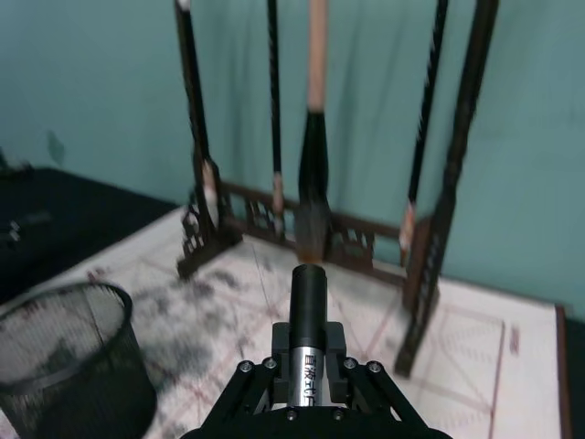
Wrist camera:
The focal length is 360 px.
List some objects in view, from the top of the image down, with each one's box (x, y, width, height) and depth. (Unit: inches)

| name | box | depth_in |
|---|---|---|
| calligraphy brush | [294, 0, 36, 263] | 12.4 |
| calligraphy brush | [176, 0, 43, 229] | 14.5 |
| wooden brush stand | [176, 0, 322, 377] | 12.8 |
| white calligraphy felt mat | [36, 210, 525, 229] | 10.2 |

